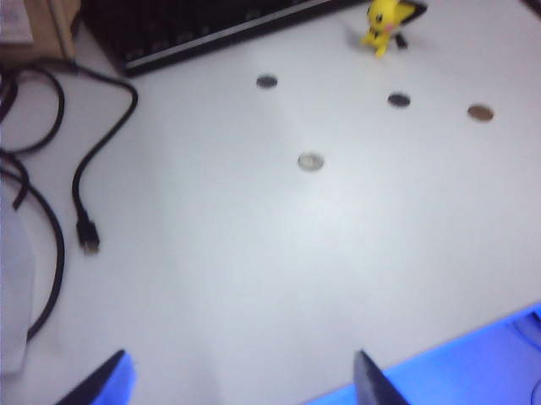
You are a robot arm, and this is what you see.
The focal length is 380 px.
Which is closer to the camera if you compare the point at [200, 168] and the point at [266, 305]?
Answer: point at [266, 305]
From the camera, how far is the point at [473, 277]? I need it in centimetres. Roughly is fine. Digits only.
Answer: 23
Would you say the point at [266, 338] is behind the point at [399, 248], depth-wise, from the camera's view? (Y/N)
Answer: N.
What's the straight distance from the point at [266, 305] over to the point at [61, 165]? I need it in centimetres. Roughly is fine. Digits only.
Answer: 19
